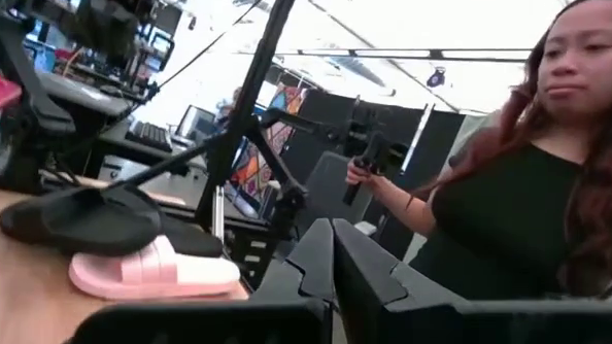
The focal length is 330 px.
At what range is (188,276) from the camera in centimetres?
50.4

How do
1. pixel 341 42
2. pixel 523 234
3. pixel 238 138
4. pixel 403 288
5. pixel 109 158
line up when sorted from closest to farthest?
pixel 403 288 → pixel 523 234 → pixel 238 138 → pixel 109 158 → pixel 341 42

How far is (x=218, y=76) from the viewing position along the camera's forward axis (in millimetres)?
4252

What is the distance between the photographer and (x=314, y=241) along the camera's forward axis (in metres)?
0.09

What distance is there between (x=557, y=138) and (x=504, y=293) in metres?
0.32

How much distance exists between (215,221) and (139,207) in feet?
0.59

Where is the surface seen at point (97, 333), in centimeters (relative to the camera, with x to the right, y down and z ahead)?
(-2.3, 1.7, 3.5)

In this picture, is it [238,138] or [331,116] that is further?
[331,116]

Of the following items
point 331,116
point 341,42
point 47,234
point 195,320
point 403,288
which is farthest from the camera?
point 341,42

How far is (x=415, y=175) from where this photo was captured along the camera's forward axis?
2.71m

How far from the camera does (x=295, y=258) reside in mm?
75

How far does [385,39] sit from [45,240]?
16.227 ft

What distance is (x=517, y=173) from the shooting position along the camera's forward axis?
2.149 ft

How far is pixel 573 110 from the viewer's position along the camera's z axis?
63.0 cm

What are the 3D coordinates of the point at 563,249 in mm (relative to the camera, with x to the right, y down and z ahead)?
(434, 131, 565)

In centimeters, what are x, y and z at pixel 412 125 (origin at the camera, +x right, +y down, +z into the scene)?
(93.0, -41.0, 292.4)

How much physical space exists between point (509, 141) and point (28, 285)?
82.9 centimetres

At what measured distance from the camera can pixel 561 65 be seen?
24.72 inches

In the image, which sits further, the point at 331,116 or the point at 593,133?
the point at 331,116

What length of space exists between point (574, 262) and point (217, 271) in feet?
1.94

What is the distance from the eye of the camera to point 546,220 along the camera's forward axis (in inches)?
23.32

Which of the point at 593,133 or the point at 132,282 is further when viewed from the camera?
the point at 593,133

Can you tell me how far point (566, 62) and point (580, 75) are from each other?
0.117 ft
